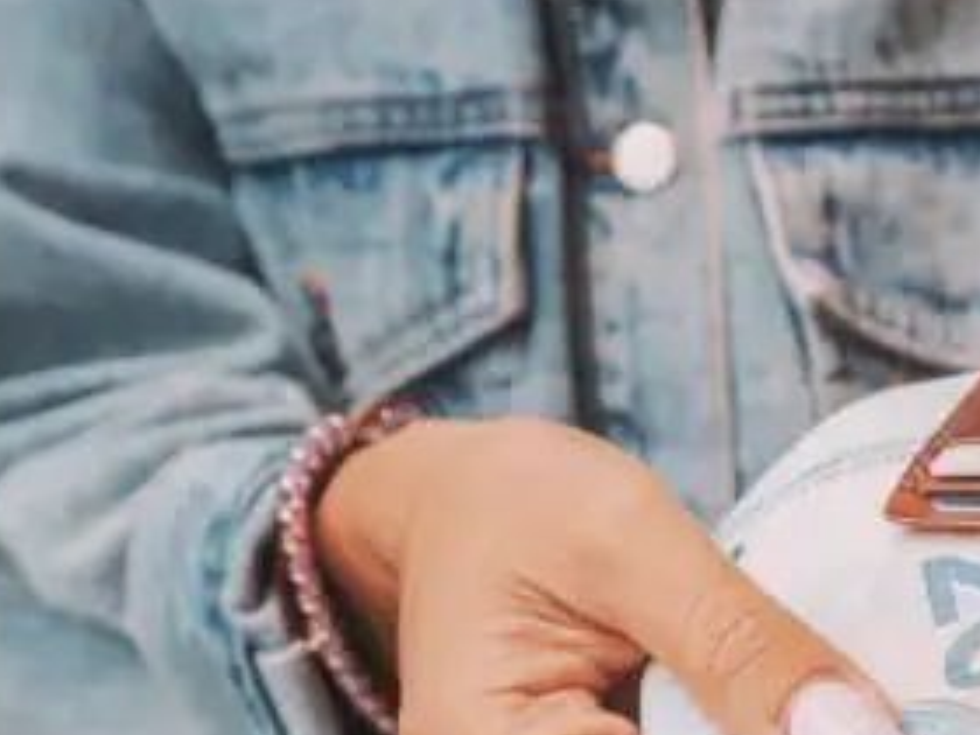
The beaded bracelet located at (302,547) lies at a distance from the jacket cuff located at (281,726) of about 1.2 inches.
